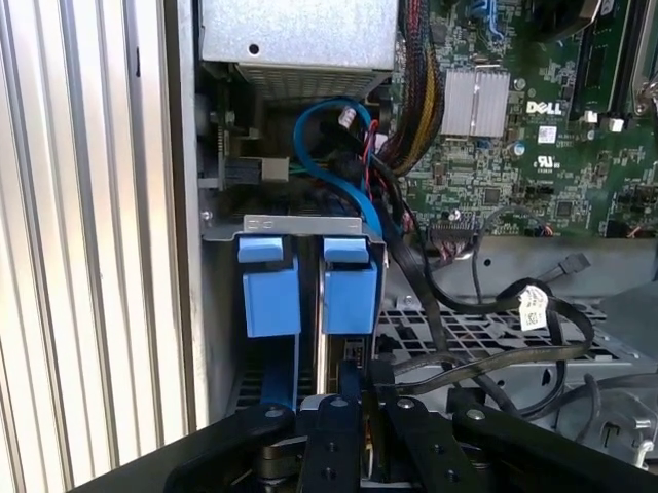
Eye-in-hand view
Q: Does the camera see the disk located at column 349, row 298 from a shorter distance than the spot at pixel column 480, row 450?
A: no
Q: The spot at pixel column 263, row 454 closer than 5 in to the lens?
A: yes
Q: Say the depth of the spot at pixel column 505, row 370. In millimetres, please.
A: Roughly 239 mm from the viewpoint.
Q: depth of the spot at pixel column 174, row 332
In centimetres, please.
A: Somewhere near 32.7 cm.
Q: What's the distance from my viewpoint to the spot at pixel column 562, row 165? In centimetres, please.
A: Around 29.3 cm.
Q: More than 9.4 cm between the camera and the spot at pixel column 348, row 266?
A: yes
